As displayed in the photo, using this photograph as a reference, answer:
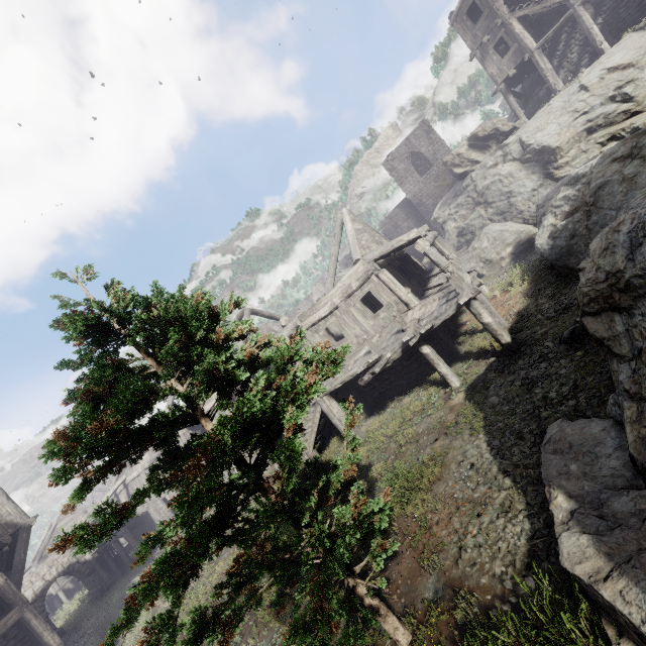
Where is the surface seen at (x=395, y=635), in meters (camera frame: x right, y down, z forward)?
(1.21, 5.24, 5.42)

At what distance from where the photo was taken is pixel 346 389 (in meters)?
15.5

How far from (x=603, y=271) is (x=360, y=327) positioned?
384 inches

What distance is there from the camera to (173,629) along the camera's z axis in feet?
12.3

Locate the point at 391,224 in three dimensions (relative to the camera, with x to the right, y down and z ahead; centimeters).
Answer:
(829, -1198, 3931)

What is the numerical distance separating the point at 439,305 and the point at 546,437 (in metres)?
6.59

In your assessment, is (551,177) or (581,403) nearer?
(581,403)

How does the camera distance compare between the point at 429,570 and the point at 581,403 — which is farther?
the point at 581,403

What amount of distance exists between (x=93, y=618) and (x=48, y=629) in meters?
10.5

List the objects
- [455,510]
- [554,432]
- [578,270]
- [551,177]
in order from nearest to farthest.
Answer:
[554,432], [578,270], [455,510], [551,177]

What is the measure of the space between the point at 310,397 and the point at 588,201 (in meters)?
11.9

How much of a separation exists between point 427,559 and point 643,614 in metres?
4.03

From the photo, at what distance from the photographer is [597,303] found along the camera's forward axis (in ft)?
18.4

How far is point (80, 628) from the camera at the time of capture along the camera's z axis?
21.2 m

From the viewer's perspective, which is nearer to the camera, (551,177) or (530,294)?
(530,294)

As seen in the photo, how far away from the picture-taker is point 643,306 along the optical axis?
15.3ft

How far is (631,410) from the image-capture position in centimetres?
455

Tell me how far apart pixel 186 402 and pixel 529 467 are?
6701 mm

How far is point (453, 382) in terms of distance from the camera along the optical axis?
11352mm

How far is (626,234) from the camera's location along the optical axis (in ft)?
16.7

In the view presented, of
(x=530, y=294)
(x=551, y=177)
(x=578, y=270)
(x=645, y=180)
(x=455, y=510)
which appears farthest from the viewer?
(x=551, y=177)

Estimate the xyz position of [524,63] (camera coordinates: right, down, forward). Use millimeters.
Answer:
(13121, -16936, 21047)

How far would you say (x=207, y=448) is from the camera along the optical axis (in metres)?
4.21
